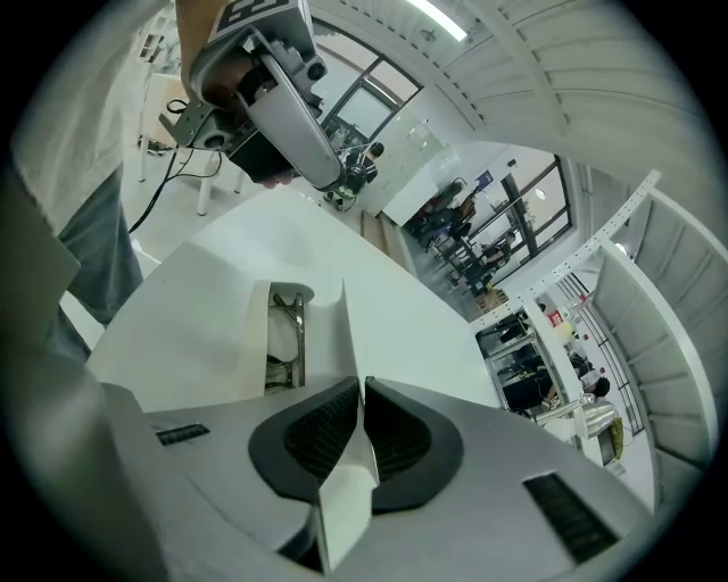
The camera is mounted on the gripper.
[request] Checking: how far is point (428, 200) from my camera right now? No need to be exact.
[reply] 10 ft
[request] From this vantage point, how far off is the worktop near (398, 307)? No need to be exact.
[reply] 1 ft
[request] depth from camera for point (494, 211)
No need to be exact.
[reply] 11 ft
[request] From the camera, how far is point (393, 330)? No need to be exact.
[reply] 1 ft
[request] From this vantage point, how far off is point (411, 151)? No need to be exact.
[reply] 7 ft
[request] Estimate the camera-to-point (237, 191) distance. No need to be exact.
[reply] 4 ft
